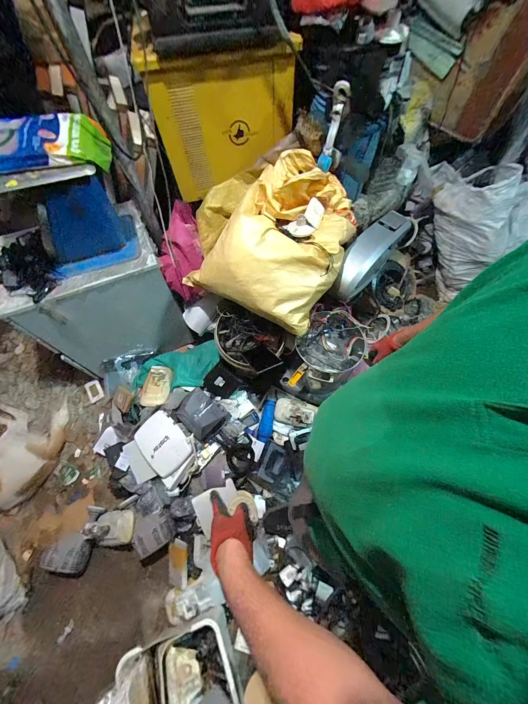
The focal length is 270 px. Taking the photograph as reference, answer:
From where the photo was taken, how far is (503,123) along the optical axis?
1631mm

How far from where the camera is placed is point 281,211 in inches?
38.90

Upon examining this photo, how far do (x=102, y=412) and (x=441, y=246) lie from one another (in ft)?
6.523

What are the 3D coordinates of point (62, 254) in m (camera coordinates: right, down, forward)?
(-0.687, -0.333, 0.911)

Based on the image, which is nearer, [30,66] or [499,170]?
[30,66]

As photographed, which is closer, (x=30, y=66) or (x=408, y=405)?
(x=408, y=405)

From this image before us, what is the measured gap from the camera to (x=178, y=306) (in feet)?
4.144

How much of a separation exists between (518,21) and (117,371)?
8.067ft

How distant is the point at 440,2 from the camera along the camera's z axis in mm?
1140

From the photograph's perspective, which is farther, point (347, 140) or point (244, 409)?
point (244, 409)

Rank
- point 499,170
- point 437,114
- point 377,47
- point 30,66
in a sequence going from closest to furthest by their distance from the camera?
1. point 377,47
2. point 30,66
3. point 499,170
4. point 437,114

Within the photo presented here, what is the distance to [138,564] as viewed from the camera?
1120 mm

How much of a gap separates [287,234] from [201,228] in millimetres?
376

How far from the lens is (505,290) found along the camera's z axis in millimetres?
225

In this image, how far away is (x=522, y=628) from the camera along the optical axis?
0.432ft

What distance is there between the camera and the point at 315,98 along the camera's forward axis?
2.805ft

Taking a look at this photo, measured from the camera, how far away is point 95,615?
104.7cm

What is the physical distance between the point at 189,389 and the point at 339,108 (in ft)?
3.904

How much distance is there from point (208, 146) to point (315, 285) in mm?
658

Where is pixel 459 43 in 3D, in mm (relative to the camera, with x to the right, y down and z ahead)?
(1078, -1701, 1471)

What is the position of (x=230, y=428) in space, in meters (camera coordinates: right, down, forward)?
(-0.153, 0.350, 1.223)

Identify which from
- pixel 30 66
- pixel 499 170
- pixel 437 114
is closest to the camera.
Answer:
pixel 30 66

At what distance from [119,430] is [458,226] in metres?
1.880
